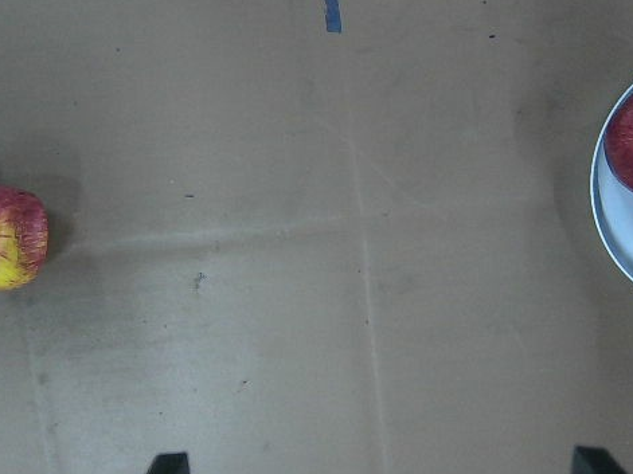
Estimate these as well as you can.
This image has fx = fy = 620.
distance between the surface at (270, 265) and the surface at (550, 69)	23.9 centimetres
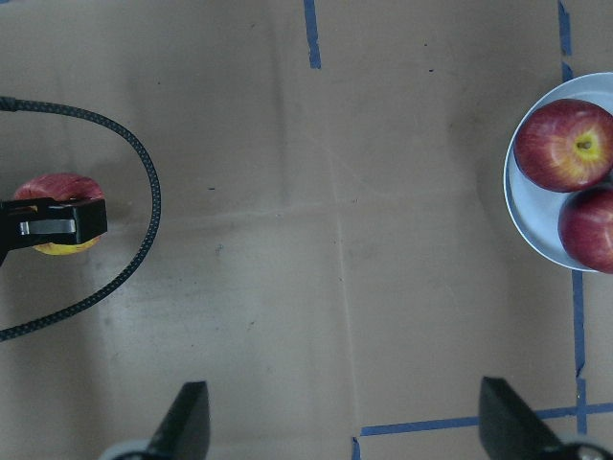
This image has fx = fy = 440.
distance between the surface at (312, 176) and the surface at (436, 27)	18.1 centimetres
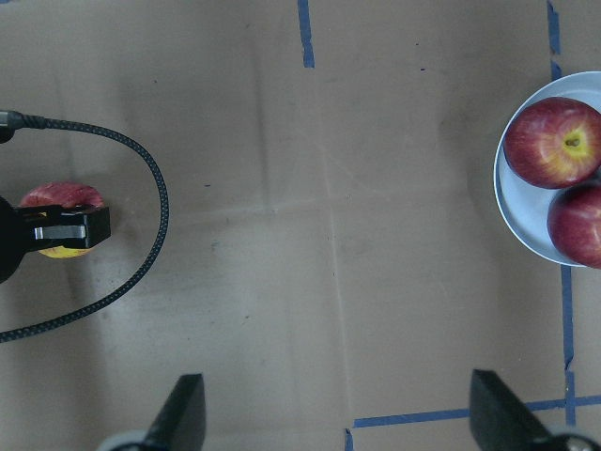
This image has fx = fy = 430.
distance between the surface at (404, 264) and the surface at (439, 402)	15.3 centimetres
